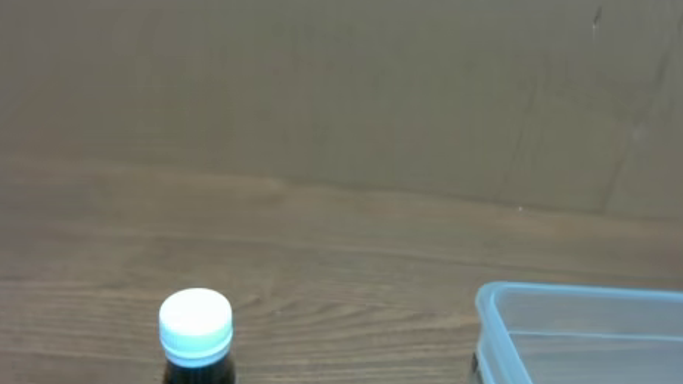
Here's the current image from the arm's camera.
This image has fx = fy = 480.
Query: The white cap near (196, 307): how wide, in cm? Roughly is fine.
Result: 3
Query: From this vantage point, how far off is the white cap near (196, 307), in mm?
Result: 204
